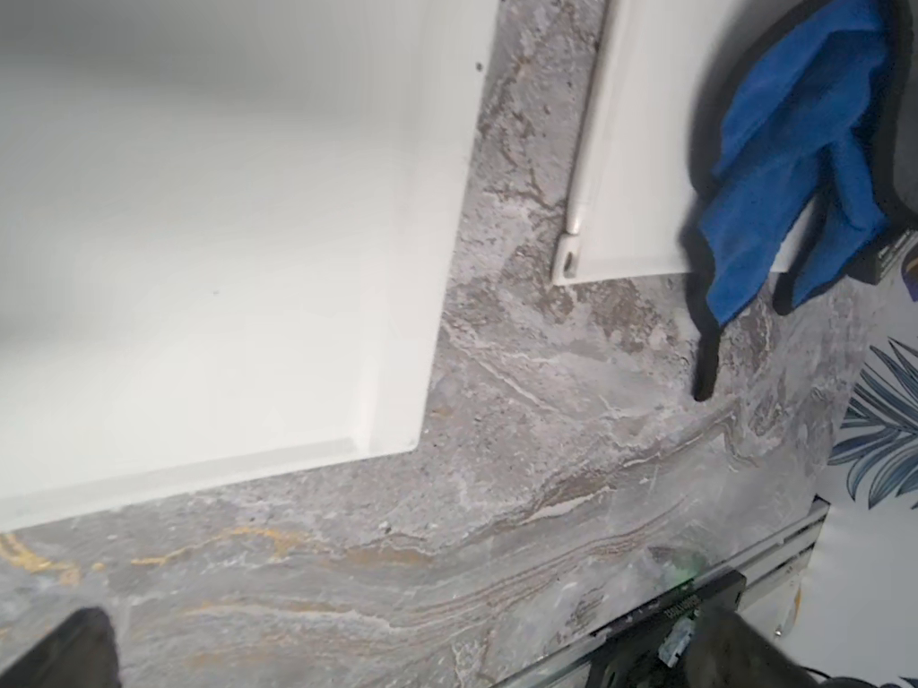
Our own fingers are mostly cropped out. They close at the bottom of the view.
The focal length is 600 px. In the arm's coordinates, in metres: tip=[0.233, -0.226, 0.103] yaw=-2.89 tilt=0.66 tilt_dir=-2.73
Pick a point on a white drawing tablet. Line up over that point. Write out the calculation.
White drawing tablet: pixel (79, 167)
Spot straight below the gripper: (201, 403)
Offset right in the picture ≈ -0.019 m
Offset up in the picture ≈ 0.062 m
Picture right, in the arm's axes = (cos(yaw), sin(yaw)) = (cos(-2.89), sin(-2.89)) = (-0.969, -0.249)
Picture up, in the arm's axes = (-sin(yaw), cos(yaw)) = (0.249, -0.969)
Move = offset right · picture right + offset up · picture up = -0.019 · (-0.969, -0.249) + 0.062 · (0.249, -0.969) = (0.034, -0.055) m
Target = tip + move = (0.233, -0.226) + (0.034, -0.055) = (0.267, -0.281) m
Distance to move = √(0.034² + (-0.055)²) = 0.065 m
Lined up already (within 0.02 m)? 0.065 ≥ 0.02, so no
